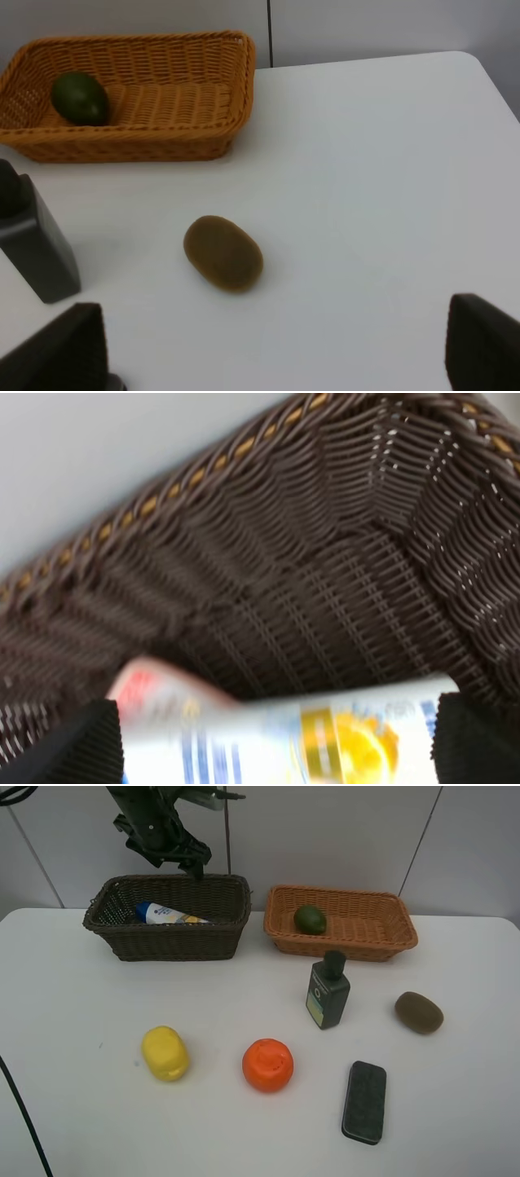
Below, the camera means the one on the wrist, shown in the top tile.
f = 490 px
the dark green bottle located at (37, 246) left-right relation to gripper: left
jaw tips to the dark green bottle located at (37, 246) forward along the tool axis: 245 mm
